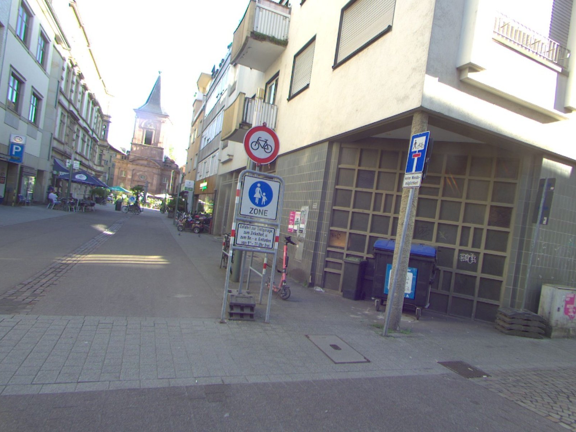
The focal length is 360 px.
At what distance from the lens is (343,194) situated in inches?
346

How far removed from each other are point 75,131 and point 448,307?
1592 inches

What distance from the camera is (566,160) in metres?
7.32

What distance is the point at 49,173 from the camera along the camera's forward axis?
29859mm

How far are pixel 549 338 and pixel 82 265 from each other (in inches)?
394

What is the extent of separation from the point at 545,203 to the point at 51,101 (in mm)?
31168

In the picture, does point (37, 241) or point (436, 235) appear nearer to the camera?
point (436, 235)

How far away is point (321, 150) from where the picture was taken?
9234 millimetres

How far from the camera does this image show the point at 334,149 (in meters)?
8.95

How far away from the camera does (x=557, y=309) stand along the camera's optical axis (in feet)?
22.3

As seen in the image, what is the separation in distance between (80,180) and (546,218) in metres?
28.7

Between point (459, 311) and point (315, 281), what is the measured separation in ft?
11.1

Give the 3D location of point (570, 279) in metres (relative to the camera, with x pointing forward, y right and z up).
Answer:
(7.59, 6.27, -1.36)

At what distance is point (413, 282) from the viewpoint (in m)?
6.95

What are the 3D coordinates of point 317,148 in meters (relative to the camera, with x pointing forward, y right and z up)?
(9.51, 0.80, 1.72)

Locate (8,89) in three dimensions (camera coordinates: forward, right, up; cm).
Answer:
(1984, -1487, 650)

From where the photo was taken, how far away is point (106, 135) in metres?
54.9

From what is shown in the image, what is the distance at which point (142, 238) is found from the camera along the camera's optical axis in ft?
52.9

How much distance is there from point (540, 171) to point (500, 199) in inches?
35.5

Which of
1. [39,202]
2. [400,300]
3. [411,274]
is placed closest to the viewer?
[400,300]

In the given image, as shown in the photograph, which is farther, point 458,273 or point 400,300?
point 458,273

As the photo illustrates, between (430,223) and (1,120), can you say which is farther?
(1,120)

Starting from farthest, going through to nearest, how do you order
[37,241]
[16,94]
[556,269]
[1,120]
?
[16,94] → [1,120] → [37,241] → [556,269]
